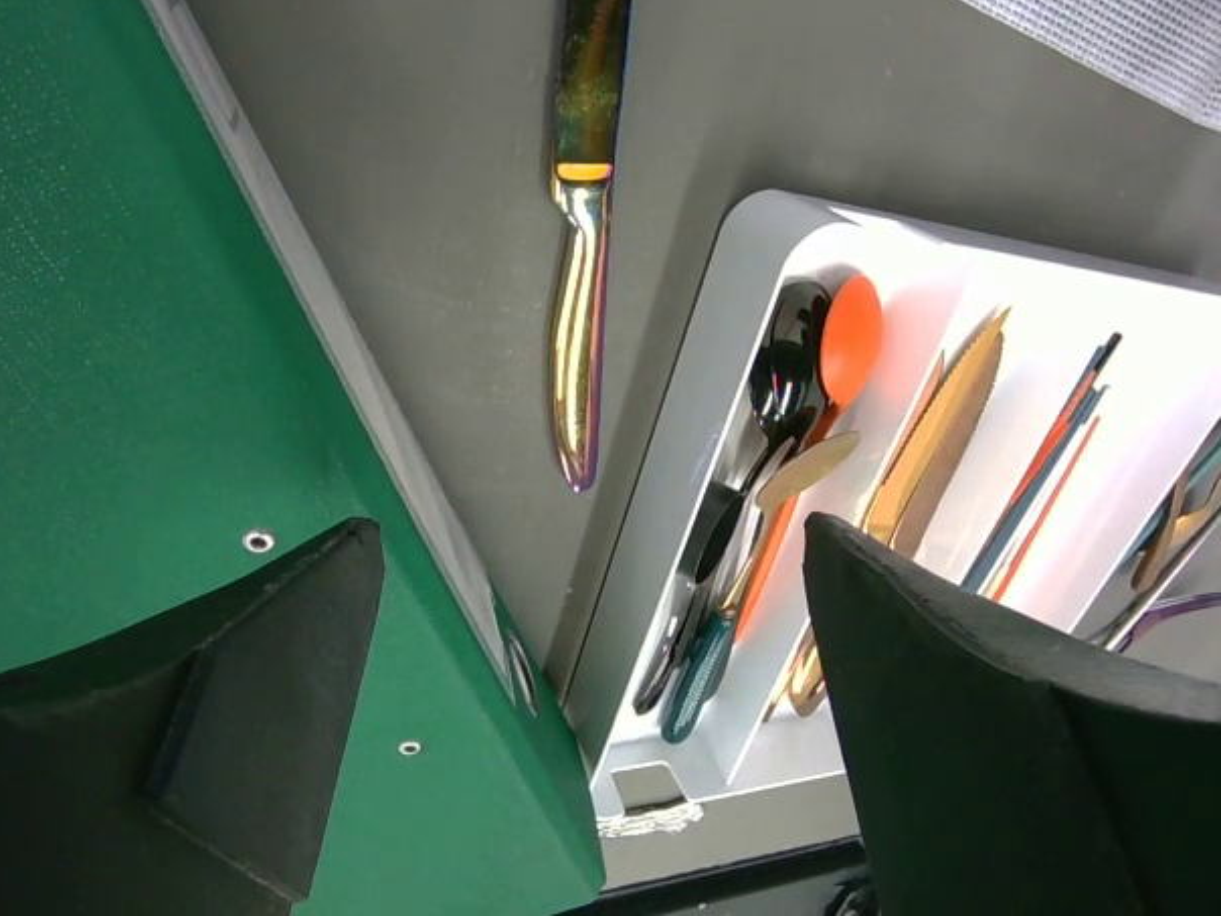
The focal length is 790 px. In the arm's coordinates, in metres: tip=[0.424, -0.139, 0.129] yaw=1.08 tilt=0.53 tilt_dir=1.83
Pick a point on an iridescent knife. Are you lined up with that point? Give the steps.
Iridescent knife: pixel (595, 47)
Spot straight below the gripper: (451, 330)
Error right in the image ≈ 0.042 m
Error up in the image ≈ 0.076 m
Image right, in the arm's axes = (cos(yaw), sin(yaw)) = (cos(1.08), sin(1.08)) = (0.471, 0.882)
Image up, in the arm's axes = (-sin(yaw), cos(yaw)) = (-0.882, 0.471)
Move = error right × image right + error up × image up = 0.042 × (0.471, 0.882) + 0.076 × (-0.882, 0.471) = (-0.047, 0.073) m
Target = tip + move = (0.424, -0.139) + (-0.047, 0.073) = (0.377, -0.066) m
Distance to move = √((-0.047)² + 0.073²) = 0.087 m
Lined up (within 0.02 m)? 0.087 ≥ 0.02, so no
